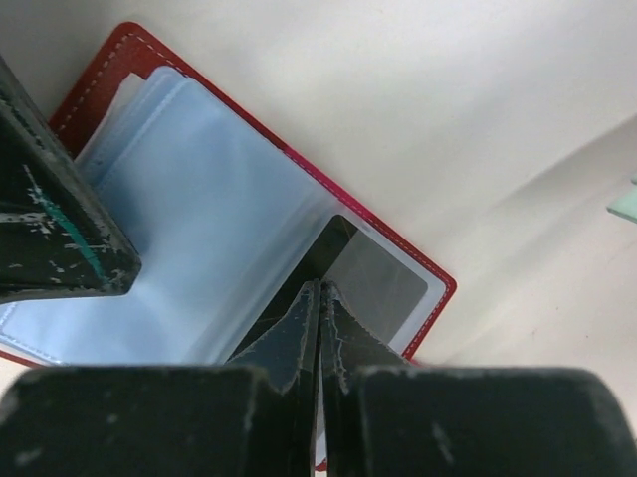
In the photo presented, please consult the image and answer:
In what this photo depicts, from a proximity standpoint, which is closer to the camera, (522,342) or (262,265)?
(262,265)

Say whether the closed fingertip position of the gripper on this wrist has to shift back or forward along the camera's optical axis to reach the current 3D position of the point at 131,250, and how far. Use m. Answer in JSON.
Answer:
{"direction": "back", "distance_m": 0.030}

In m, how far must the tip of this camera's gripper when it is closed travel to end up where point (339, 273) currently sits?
0.012

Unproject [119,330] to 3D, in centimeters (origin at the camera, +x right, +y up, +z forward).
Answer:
(-6.3, -2.9, 13.8)

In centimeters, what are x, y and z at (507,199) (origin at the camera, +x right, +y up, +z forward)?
(8.4, 1.7, 18.9)

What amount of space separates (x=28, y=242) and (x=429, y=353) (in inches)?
6.41

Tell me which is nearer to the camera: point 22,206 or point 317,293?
point 22,206

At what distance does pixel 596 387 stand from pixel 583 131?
20.0 centimetres

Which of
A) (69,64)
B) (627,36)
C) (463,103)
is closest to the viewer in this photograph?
(69,64)

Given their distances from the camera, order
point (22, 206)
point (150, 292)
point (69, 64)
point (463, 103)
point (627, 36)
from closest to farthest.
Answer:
1. point (22, 206)
2. point (69, 64)
3. point (150, 292)
4. point (463, 103)
5. point (627, 36)

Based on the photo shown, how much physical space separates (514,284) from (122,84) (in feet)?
0.603

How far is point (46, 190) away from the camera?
92 mm

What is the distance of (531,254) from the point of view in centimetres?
20.4

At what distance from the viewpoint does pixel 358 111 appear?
15.2 cm

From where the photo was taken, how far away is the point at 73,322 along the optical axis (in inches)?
5.21

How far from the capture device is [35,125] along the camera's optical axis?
8.2 centimetres

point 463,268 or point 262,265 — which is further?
point 463,268

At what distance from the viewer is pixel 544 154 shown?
0.623ft

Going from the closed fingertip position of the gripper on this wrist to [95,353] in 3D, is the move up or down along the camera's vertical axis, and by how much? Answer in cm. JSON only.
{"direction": "down", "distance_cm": 1.9}

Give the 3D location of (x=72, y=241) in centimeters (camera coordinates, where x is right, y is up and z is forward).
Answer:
(-5.9, -0.1, 10.3)

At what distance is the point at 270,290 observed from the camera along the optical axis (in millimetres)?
151

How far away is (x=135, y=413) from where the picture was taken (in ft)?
0.104

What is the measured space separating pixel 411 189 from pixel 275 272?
0.063 m

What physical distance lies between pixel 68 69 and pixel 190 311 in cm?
8.0

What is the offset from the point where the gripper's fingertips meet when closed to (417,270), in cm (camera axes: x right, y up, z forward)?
(3.9, 0.4, 2.3)

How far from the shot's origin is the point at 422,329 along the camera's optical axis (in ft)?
0.617

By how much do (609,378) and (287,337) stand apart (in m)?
0.259
